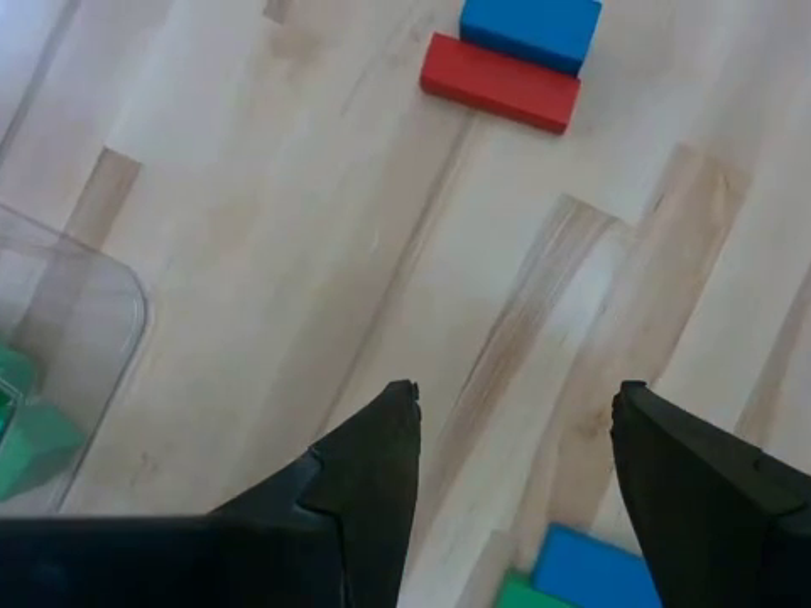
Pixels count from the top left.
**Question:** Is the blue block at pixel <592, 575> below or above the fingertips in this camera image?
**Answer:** below

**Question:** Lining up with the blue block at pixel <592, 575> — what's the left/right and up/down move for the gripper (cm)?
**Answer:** right 4.8; down 15.1

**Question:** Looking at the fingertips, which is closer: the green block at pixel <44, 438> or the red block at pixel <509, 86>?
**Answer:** red block

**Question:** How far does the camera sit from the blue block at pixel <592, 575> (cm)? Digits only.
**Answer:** 25.8

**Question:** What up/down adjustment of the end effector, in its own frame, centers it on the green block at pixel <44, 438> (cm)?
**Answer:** down 9.0

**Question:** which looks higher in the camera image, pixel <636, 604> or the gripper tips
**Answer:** the gripper tips

